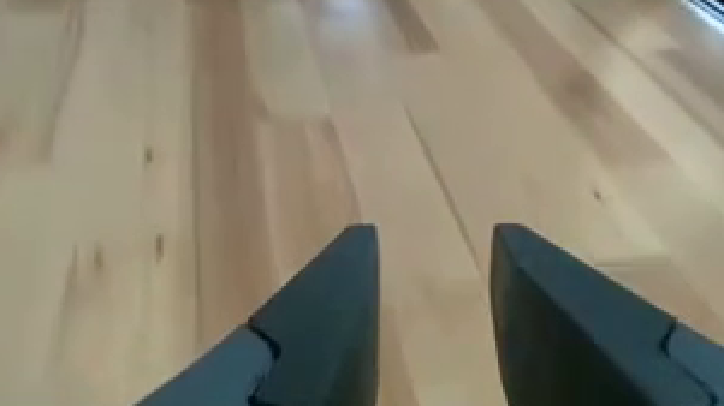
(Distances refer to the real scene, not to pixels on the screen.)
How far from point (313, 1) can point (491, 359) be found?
0.378m

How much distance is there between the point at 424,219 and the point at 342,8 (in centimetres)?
27.3

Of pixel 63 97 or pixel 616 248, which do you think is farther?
pixel 63 97

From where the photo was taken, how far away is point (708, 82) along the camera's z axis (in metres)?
0.501

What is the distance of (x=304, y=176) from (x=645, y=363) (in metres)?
0.342

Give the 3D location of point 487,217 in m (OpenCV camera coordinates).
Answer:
(0.060, 0.006, 0.378)

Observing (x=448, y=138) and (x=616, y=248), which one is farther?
(x=448, y=138)

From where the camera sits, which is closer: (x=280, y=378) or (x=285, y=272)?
(x=280, y=378)

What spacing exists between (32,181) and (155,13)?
8.79 inches

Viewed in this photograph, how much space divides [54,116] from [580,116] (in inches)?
12.13

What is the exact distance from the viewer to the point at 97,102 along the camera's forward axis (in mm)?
461

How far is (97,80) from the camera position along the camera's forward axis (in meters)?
0.484

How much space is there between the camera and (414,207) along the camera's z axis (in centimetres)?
38.4

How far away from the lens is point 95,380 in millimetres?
292

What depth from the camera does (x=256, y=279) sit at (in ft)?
1.113

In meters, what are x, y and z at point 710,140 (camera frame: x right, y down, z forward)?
(0.200, -0.036, 0.443)

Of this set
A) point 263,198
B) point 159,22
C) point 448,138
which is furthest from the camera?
point 159,22

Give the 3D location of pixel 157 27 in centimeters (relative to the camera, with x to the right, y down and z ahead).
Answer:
(-14.7, -12.7, 55.3)

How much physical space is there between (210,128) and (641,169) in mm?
238

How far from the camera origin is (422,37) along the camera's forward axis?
54.9 centimetres

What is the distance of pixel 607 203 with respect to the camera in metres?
0.390

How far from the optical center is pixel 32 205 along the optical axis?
37.7 cm

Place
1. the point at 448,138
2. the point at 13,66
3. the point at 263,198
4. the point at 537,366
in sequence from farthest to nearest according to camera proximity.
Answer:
the point at 13,66 → the point at 448,138 → the point at 263,198 → the point at 537,366
